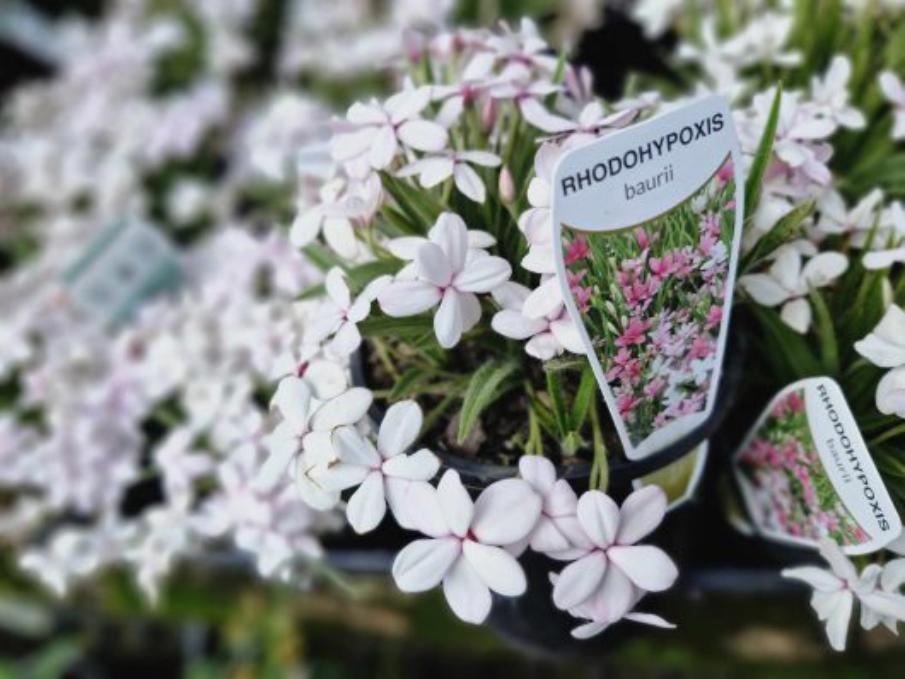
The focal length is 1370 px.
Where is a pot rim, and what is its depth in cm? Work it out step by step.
Position in the image: (581, 470)
Edge pixels: (376, 422), (728, 412)
Span in the image = sqrt((728 - 376)^2 + (422 - 412)^2) = 352 px
Real span: about 9.1 cm
Distance = focal length * real span / span in the image = 1370 * 9.1 / 352 = 35.4 cm
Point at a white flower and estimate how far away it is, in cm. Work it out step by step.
Position in the image: (467, 543)
Edge pixels: (424, 591), (519, 480)
Span in the image = sqrt((519 - 424)^2 + (591 - 480)^2) = 146 px
Real span: about 3.4 cm
Distance = focal length * real span / span in the image = 1370 * 3.4 / 146 = 31.9 cm
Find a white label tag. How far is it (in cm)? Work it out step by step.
Position in the image: (653, 265)
Edge pixels: (646, 456), (656, 118)
Span in the image = sqrt((656 - 646)^2 + (456 - 118)^2) = 338 px
Real span: about 8.0 cm
Distance = focal length * real span / span in the image = 1370 * 8.0 / 338 = 32.4 cm
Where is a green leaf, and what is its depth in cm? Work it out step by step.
Position in the image: (762, 157)
Edge pixels: (747, 219), (781, 82)
Span in the image = sqrt((781 - 747)^2 + (219 - 82)^2) = 141 px
Real span: about 3.6 cm
Distance = focal length * real span / span in the image = 1370 * 3.6 / 141 = 35.0 cm
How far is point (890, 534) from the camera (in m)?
0.336
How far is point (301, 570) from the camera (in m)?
0.432
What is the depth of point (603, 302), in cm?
32.4
